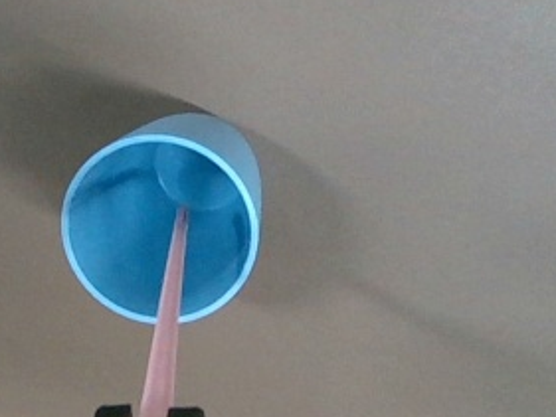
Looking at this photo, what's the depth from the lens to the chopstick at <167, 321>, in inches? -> That's 8.0 inches.
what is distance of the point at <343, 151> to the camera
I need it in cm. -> Looks like 38.7 centimetres.
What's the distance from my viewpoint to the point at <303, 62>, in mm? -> About 375 millimetres.
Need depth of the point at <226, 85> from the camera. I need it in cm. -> Roughly 38.1 centimetres from the viewpoint.
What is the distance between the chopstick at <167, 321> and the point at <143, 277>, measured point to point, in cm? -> Around 13.0 centimetres, point to point.
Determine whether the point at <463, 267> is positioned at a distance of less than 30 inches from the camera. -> Yes.
